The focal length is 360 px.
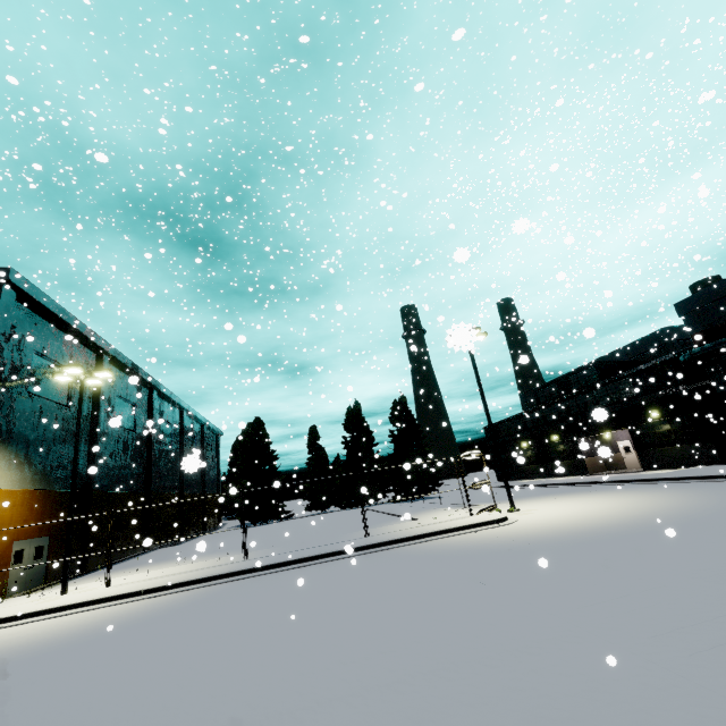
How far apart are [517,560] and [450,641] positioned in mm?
5026

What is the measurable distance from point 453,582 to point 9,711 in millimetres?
8537

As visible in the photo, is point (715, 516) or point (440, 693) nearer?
point (440, 693)

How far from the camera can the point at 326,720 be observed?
14.1 ft

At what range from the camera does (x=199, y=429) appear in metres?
54.7

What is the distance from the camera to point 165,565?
20609 millimetres

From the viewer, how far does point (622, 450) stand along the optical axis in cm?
3341

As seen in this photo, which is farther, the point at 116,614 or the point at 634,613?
the point at 116,614

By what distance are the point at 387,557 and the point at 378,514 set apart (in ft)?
61.0

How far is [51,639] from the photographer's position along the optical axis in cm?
985

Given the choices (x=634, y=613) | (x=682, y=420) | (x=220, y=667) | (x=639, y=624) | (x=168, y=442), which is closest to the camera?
(x=639, y=624)

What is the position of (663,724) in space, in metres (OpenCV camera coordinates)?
(2.82, 3.39, 3.41)

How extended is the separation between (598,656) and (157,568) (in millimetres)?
21962

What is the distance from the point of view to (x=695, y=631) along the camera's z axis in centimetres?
491

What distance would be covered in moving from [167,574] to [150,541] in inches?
439

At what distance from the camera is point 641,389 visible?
94.3 feet

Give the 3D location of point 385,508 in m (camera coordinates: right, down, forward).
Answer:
(2.07, 13.62, 33.91)

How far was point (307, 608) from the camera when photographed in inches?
344

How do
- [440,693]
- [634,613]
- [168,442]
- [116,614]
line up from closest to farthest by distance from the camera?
[440,693] → [634,613] → [116,614] → [168,442]

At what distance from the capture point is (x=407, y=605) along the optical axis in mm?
7828

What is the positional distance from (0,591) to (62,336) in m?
14.6

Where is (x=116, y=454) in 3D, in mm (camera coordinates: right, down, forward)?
(-19998, 7401, 29422)

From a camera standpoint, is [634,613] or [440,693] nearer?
[440,693]
